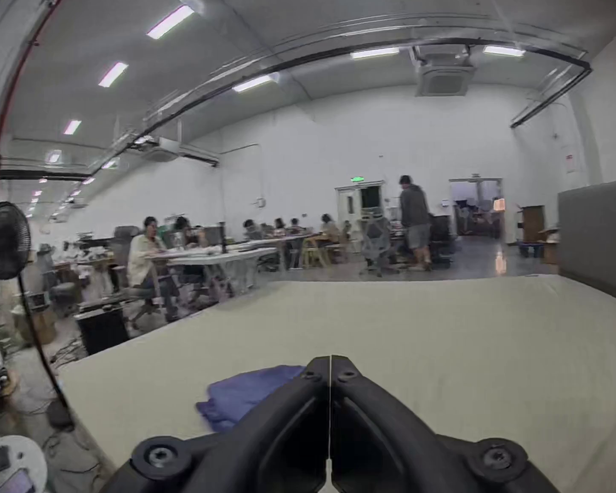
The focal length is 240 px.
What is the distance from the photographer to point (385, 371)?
20.28 inches

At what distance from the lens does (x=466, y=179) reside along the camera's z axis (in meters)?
5.822

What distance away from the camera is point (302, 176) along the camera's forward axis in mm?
7559

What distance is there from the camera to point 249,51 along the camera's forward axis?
4.238m

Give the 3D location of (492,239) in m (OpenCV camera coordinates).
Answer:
(5.384, -0.228, 5.717)

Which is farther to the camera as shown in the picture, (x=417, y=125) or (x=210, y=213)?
(x=210, y=213)

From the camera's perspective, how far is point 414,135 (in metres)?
6.224

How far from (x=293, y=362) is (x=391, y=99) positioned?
7.933m

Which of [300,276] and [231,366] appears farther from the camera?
[300,276]

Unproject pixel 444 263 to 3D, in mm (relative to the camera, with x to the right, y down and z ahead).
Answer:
(2746, 337, 4356)

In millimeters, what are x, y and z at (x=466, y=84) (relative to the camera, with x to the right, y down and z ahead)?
(2694, -2891, 2992)

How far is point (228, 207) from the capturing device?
8653mm

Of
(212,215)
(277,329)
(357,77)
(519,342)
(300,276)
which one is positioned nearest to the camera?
(519,342)

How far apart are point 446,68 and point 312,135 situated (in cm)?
507.7

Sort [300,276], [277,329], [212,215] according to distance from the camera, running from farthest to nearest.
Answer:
1. [212,215]
2. [300,276]
3. [277,329]

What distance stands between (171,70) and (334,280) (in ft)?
20.057

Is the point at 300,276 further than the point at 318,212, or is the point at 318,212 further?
the point at 318,212

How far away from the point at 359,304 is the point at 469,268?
3.757 meters

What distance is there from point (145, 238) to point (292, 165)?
6.082m

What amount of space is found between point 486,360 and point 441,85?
454.9 cm

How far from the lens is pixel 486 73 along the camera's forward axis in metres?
4.497

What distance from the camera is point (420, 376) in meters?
0.462

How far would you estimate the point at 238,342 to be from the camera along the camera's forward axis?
76.0 centimetres
